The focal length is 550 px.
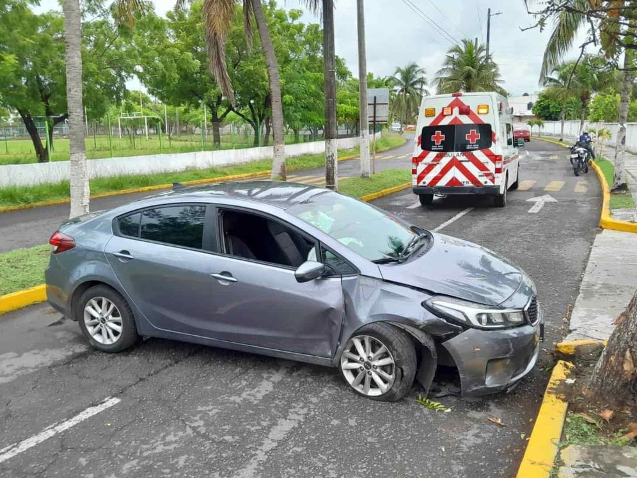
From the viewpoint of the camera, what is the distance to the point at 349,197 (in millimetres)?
5256

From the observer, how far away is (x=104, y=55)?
18.9 meters

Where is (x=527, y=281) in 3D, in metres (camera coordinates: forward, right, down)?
(4.34, 1.66, 0.34)

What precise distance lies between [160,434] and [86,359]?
158cm

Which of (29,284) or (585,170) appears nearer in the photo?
(29,284)

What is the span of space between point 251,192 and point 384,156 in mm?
31576

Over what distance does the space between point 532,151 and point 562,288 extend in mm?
30828

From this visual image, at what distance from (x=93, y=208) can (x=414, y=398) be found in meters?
12.3

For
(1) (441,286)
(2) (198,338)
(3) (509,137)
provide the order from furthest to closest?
(3) (509,137) → (2) (198,338) → (1) (441,286)

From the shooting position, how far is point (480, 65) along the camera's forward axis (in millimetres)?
41100

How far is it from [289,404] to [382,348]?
798mm

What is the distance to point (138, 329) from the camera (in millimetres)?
4769

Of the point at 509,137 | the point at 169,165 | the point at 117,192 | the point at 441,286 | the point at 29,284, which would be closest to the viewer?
the point at 441,286

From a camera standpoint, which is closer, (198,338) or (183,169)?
(198,338)

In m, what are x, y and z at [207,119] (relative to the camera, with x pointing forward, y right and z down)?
(31.36, -6.35, -6.85)

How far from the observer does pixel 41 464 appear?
330 centimetres

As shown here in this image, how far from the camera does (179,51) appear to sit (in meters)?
22.6

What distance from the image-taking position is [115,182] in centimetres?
1772

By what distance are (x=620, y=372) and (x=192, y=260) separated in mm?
3197

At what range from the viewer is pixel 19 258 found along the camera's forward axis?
300 inches

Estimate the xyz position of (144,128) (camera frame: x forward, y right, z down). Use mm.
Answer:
(26868, -8546, -5425)

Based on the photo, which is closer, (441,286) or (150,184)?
(441,286)

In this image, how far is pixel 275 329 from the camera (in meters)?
4.17
